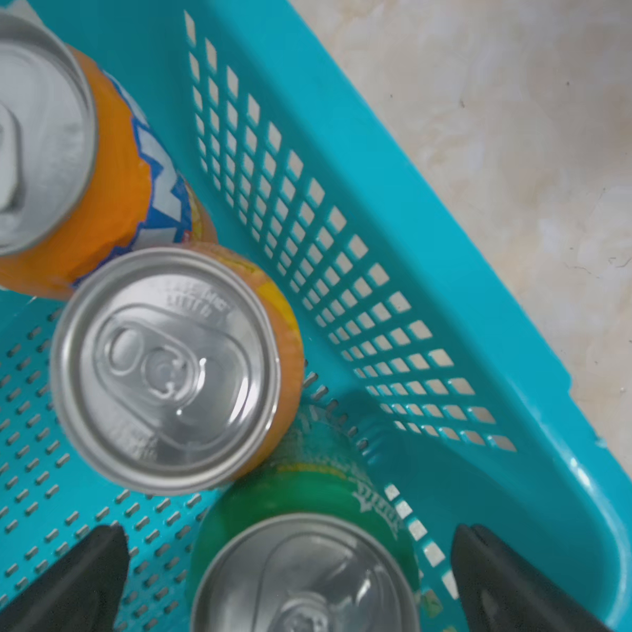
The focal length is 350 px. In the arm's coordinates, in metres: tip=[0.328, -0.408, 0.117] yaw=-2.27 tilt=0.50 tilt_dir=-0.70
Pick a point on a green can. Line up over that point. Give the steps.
Green can: at (303, 554)
Where the gripper would land: (279, 534)
Error right in the picture ≈ 0.006 m
Error up in the picture ≈ 0.004 m
Picture right, in the arm's axes = (cos(yaw), sin(yaw)) = (cos(-2.27), sin(-2.27)) = (-0.644, -0.765)
Picture up, in the arm's axes = (-sin(yaw), cos(yaw)) = (0.765, -0.644)
Move = error right × picture right + error up × picture up = 0.006 × (-0.644, -0.765) + 0.004 × (0.765, -0.644) = (-0.001, -0.007) m
Goal = tip + move = (0.328, -0.408) + (-0.001, -0.007) = (0.327, -0.415) m
Length of the move = √((-0.001)² + (-0.007)²) = 0.007 m
Already lined up (within 0.02 m)? 0.007 < 0.02, so yes
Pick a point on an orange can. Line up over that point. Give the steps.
Orange can: at (25, 165)
Where the gripper would land: (279, 534)
Error right in the picture ≈ -0.056 m
Error up in the picture ≈ 0.086 m
Picture right, in the arm's axes = (cos(yaw), sin(yaw)) = (cos(-2.27), sin(-2.27)) = (-0.644, -0.765)
Picture up, in the arm's axes = (-sin(yaw), cos(yaw)) = (0.765, -0.644)
Move = error right × picture right + error up × picture up = -0.056 × (-0.644, -0.765) + 0.086 × (0.765, -0.644) = (0.102, -0.013) m
Goal = tip + move = (0.328, -0.408) + (0.102, -0.013) = (0.430, -0.421) m
Length of the move = √(0.102² + (-0.013)²) = 0.103 m
Already lined up (within 0.02 m)? 0.103 ≥ 0.02, so no
